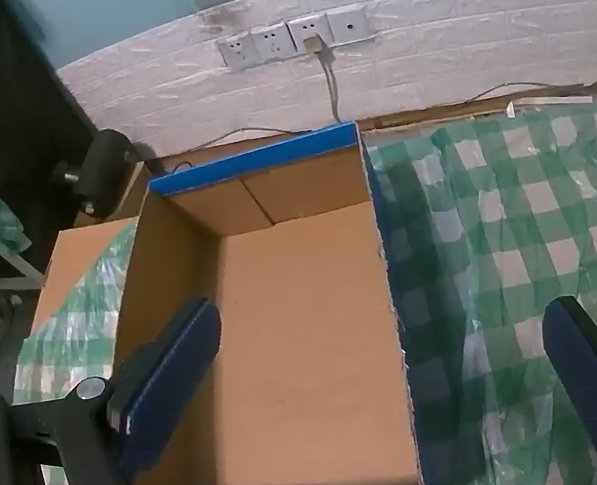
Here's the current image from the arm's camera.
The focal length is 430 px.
Looking through the camera, the spot at (450,383) is about 12.2 inches away.
Given the spot at (529,11) and the spot at (119,408), the farther one from the lens is the spot at (529,11).
From the spot at (438,56) to the spot at (119,408) it is 36.1 inches.
The spot at (438,56) has a depth from the camera of 32.0 inches.
